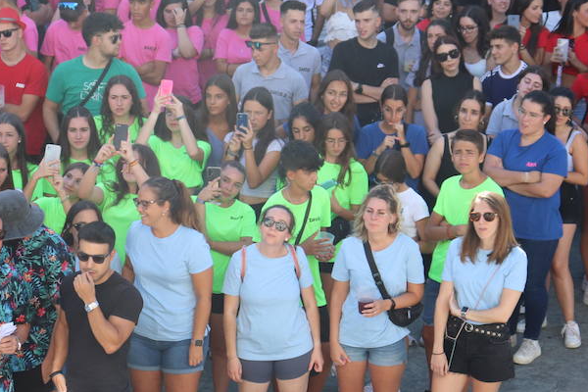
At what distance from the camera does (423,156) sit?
31.4 feet

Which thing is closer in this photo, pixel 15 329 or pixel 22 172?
pixel 15 329

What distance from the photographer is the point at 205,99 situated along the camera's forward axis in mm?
9489

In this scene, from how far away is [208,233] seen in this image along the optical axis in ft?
27.2

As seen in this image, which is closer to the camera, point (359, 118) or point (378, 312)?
point (378, 312)

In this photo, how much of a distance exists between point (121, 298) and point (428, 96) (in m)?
3.58

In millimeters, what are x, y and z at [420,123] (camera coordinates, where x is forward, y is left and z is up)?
(10821, -863, 491)

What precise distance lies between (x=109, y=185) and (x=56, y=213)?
41cm

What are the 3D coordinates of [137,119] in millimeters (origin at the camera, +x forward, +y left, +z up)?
(9109, 900, 443)

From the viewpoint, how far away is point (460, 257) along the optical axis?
25.9 ft

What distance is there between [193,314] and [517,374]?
2519mm

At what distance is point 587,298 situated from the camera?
1044 cm

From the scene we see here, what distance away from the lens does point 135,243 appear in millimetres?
7752

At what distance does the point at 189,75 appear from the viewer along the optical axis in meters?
10.7

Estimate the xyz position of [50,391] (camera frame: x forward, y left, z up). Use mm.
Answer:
(7740, 1185, -951)

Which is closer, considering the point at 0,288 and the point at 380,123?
the point at 0,288

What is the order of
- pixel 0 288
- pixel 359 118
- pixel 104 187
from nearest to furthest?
pixel 0 288, pixel 104 187, pixel 359 118

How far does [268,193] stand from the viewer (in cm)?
923

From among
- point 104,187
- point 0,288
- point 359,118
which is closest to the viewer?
point 0,288

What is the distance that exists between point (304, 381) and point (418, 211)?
124 centimetres

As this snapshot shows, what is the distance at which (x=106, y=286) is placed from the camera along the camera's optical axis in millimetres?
7198

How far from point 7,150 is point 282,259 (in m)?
1.71

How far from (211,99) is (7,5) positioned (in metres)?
1.76
